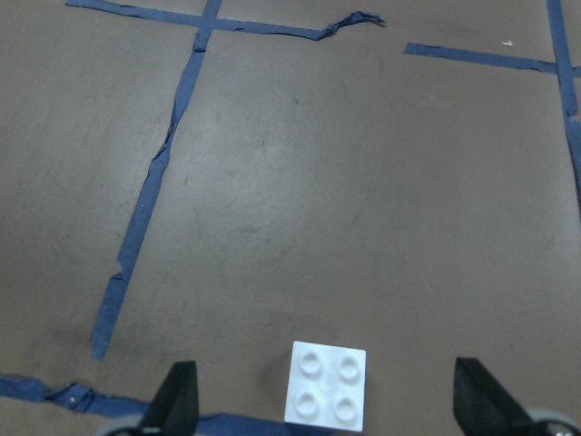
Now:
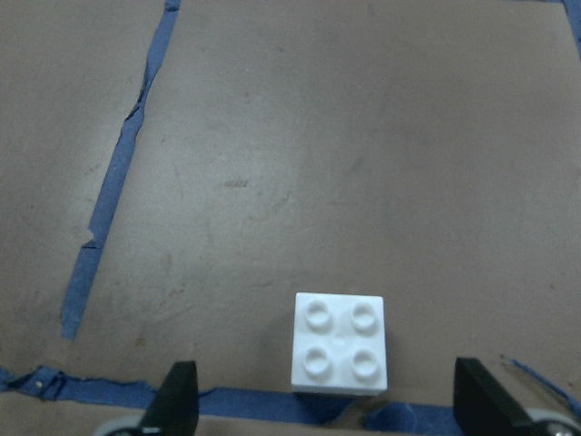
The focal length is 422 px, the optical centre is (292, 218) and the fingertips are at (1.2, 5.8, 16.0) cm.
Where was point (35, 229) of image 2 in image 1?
[71, 258]
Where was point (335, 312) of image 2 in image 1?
[325, 362]
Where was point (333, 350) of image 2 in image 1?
[321, 395]
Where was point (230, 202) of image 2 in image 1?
[241, 246]
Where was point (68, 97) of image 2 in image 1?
[102, 132]
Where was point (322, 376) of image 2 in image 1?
[310, 416]
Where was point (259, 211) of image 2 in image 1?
[266, 256]
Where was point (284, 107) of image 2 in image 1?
[295, 159]
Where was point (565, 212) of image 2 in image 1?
[531, 278]
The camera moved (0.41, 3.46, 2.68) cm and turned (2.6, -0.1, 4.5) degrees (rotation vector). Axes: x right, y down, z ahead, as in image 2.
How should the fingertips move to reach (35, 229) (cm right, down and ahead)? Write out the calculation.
Same point in image 1: (71, 258)
Lens distortion: small
Corrected for the turn = (71, 258) rotated by (-2.6, 0.1, -4.5) degrees = (75, 295)
Shift in y = 295 − 229 = 66 px
Pixels from centre = 295 − 218 = 77 px
Depth = (focal length × move down − pixels from centre × move ahead) ÷ shift = (422 × 3.46 − 77 × 2.68) ÷ 66 = (1460.12 − 206.36) ÷ 66 = 1253.76 ÷ 66 = 19.0 cm
Right of the camera = (x − centre x) × depth ÷ focal length = (35 − 292) × 19.0 ÷ 422 = -11.6 cm
Down from the camera = (y − centre y) × depth ÷ focal length = (229 − 218) × 19.0 ÷ 422 = 0.5 cm
From the fingertips = (right, down, depth) − fingertips = (-11.6, 0.5, 19.0) − (1.2, 5.8, 16.0) = (-12.8, -5.3, 3.0) cm
Would closing now pinch that exact spot? no
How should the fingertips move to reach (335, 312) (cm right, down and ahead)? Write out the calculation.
Same point in image 1: (325, 362)
Lens distortion: small
Corrected for the turn = (325, 362) rotated by (-2.6, 0.1, -4.5) degrees = (338, 381)
Shift in y = 381 − 312 = 69 px
Pixels from centre = 381 − 218 = 163 px
Depth = (focal length × move down − pixels from centre × move ahead) ÷ shift = (422 × 3.46 − 163 × 2.68) ÷ 69 = (1460.12 − 436.84) ÷ 69 = 1023.28 ÷ 69 = 14.8 cm
Right of the camera = (x − centre x) × depth ÷ focal length = (335 − 292) × 14.8 ÷ 422 = 1.5 cm
Down from the camera = (y − centre y) × depth ÷ focal length = (312 − 218) × 14.8 ÷ 422 = 3.3 cm
From the fingertips = (right, down, depth) − fingertips = (1.5, 3.3, 14.8) − (1.2, 5.8, 16.0) = (0.3, -2.5, -1.2) cm
Would closing now pinch that exact spot? no
